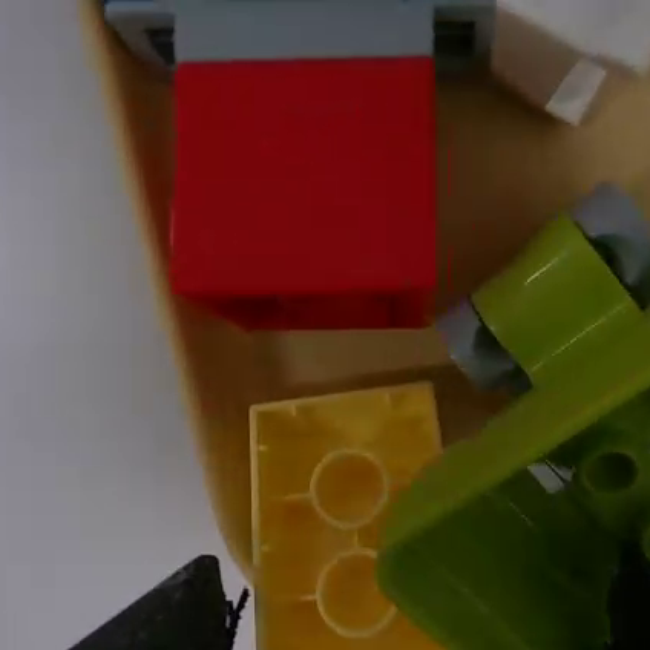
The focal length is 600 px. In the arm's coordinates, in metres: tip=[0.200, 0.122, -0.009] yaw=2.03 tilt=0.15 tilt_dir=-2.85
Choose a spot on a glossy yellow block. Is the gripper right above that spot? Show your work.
Glossy yellow block: pixel (334, 456)
Going straight down, the gripper lands at: (414, 590)
Offset right in the image ≈ -0.013 m
Offset up in the image ≈ 0.019 m
Image right, in the arm's axes = (cos(yaw), sin(yaw)) = (cos(2.03), sin(2.03)) = (-0.443, 0.896)
Image up, in the arm's axes = (-sin(yaw), cos(yaw)) = (-0.896, -0.443)
Move = offset right · image right + offset up · image up = -0.013 · (-0.443, 0.896) + 0.019 · (-0.896, -0.443) = (-0.011, -0.020) m
Goal = tip + move = (0.200, 0.122) + (-0.011, -0.020) = (0.189, 0.102) m
Distance to move = √((-0.011)² + (-0.020)²) = 0.023 m
Lined up (within 0.02 m)? 0.023 ≥ 0.02, so no
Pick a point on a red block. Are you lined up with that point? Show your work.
Red block: pixel (304, 183)
Going straight down, the gripper lands at: (414, 590)
Offset right in the image ≈ -0.014 m
Offset up in the image ≈ 0.063 m
Image right, in the arm's axes = (cos(yaw), sin(yaw)) = (cos(2.03), sin(2.03)) = (-0.443, 0.896)
Image up, in the arm's axes = (-sin(yaw), cos(yaw)) = (-0.896, -0.443)
Move = offset right · image right + offset up · image up = -0.014 · (-0.443, 0.896) + 0.063 · (-0.896, -0.443) = (-0.050, -0.040) m
Goal = tip + move = (0.200, 0.122) + (-0.050, -0.040) = (0.150, 0.082) m
Distance to move = √((-0.050)² + (-0.040)²) = 0.064 m
Lined up (within 0.02 m)? 0.064 ≥ 0.02, so no
